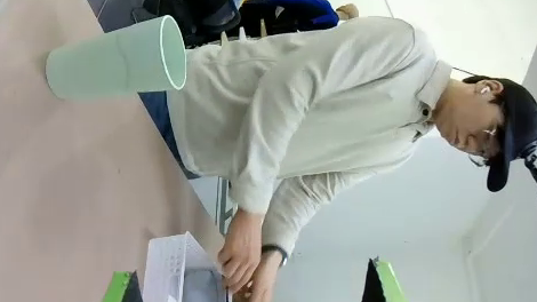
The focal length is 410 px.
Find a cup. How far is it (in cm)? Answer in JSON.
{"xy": [117, 61], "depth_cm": 44.1}
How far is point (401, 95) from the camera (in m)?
0.822
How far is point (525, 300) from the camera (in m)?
2.268
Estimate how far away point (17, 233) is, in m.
0.396
